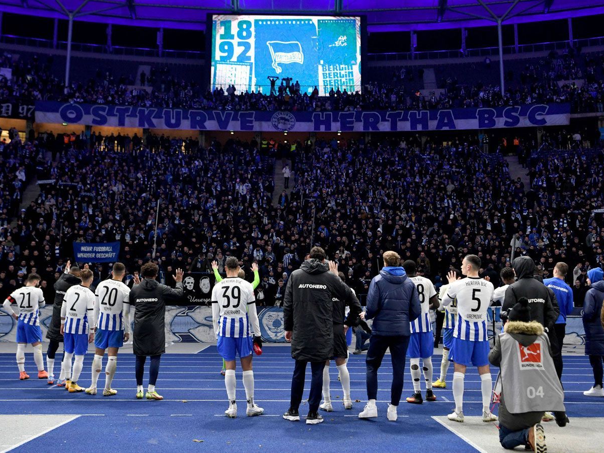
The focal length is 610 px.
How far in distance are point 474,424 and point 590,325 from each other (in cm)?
344

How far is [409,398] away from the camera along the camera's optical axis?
911cm

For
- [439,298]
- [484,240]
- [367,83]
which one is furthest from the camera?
[367,83]

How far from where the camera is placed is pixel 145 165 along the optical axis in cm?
3140

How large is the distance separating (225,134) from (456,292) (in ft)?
116

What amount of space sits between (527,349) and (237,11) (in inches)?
1542

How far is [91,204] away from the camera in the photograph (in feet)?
88.4

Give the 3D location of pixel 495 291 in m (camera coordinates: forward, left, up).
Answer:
(8.51, -2.73, -0.92)

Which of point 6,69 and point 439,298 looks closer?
point 439,298

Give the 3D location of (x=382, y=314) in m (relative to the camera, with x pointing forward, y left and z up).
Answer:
(7.85, -1.05, -1.14)

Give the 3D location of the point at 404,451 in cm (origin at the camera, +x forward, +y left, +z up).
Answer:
(618, -105, -230)

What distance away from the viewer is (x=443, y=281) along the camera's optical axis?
20.2 metres

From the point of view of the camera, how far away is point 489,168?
3176 centimetres

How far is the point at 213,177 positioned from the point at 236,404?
22.0m

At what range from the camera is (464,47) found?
146 feet

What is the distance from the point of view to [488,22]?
4426 cm

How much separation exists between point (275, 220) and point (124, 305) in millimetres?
16383

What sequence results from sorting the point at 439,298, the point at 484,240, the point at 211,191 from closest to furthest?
1. the point at 439,298
2. the point at 484,240
3. the point at 211,191

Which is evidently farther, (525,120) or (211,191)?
(525,120)

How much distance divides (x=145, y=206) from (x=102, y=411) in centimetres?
1916

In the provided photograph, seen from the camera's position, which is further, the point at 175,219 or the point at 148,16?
the point at 148,16

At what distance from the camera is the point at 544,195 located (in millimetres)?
27814

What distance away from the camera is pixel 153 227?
81.4 feet
